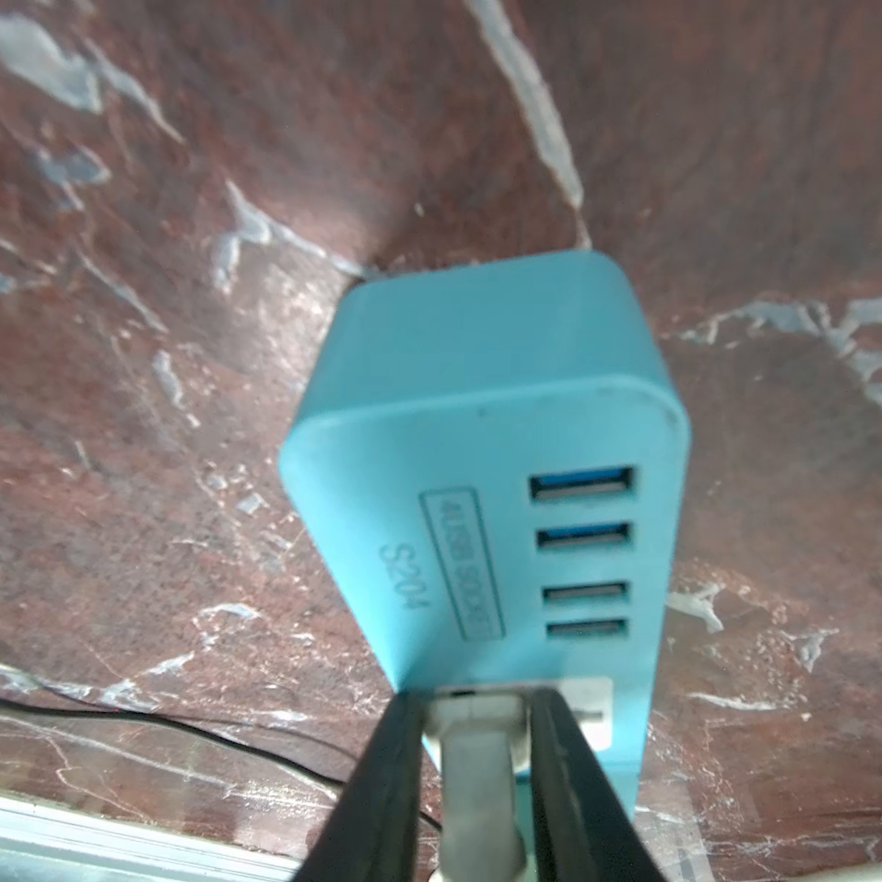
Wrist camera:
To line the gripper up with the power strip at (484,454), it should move 0.0 inches to the right and 2.4 inches up.
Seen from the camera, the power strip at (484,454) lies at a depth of 2.3 inches.
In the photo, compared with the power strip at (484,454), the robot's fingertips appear lower.
